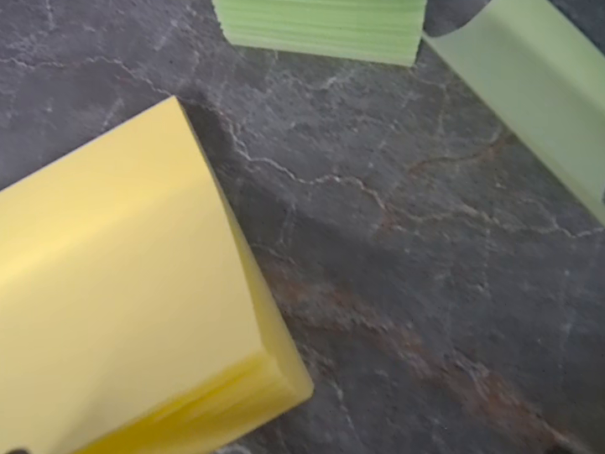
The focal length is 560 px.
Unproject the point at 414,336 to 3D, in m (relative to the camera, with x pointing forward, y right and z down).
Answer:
(0.144, 0.028, 0.024)

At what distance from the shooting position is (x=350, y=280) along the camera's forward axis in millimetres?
146

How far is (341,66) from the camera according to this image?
15.1 centimetres

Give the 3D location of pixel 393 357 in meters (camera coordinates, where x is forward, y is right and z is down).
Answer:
(0.144, 0.022, 0.029)

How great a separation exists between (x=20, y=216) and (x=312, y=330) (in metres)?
0.079

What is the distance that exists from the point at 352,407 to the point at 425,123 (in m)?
0.070

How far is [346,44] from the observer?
141 millimetres

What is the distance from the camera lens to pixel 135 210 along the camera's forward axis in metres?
0.138

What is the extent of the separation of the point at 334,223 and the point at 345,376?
0.035 metres

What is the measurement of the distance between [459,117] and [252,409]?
0.282 feet

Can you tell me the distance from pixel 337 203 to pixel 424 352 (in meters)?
0.040

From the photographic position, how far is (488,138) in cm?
14.8

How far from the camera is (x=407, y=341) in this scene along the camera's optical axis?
0.144 meters

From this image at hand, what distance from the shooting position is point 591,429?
14.1 centimetres

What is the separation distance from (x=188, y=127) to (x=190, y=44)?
28mm

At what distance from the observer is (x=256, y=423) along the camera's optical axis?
0.404ft

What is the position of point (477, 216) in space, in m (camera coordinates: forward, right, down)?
(0.146, 0.044, -0.003)

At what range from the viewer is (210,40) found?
15.4 centimetres
